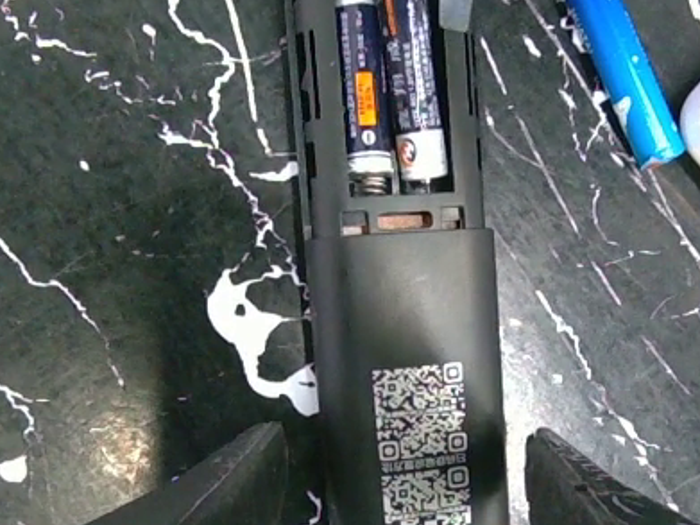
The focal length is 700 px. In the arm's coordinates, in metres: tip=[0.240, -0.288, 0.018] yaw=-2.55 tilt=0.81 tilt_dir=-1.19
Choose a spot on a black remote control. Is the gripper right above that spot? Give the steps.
Black remote control: at (409, 438)
Spot straight below the gripper: (401, 444)
Offset right in the picture ≈ 0.000 m
Offset up in the picture ≈ 0.002 m
Picture right, in the arm's axes = (cos(yaw), sin(yaw)) = (cos(-2.55), sin(-2.55)) = (-0.830, -0.558)
Picture up, in the arm's axes = (-sin(yaw), cos(yaw)) = (0.558, -0.830)
Move = offset right × picture right + offset up × picture up = 0.000 × (-0.830, -0.558) + 0.002 × (0.558, -0.830) = (0.001, -0.002) m
Target = tip + move = (0.240, -0.288) + (0.001, -0.002) = (0.241, -0.290) m
Distance to move = √(0.001² + (-0.002)²) = 0.002 m
Lined up (within 0.02 m)? 0.002 < 0.02, so yes
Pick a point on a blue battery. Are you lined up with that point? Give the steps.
Blue battery: at (625, 61)
Spot straight below the gripper: (401, 444)
Offset right in the picture ≈ 0.048 m
Offset up in the picture ≈ 0.082 m
Picture right, in the arm's axes = (cos(yaw), sin(yaw)) = (cos(-2.55), sin(-2.55)) = (-0.830, -0.558)
Picture up, in the arm's axes = (-sin(yaw), cos(yaw)) = (0.558, -0.830)
Move = offset right × picture right + offset up × picture up = 0.048 × (-0.830, -0.558) + 0.082 × (0.558, -0.830) = (0.006, -0.095) m
Target = tip + move = (0.240, -0.288) + (0.006, -0.095) = (0.246, -0.383) m
Distance to move = √(0.006² + (-0.095)²) = 0.095 m
Lined up (within 0.02 m)? 0.095 ≥ 0.02, so no
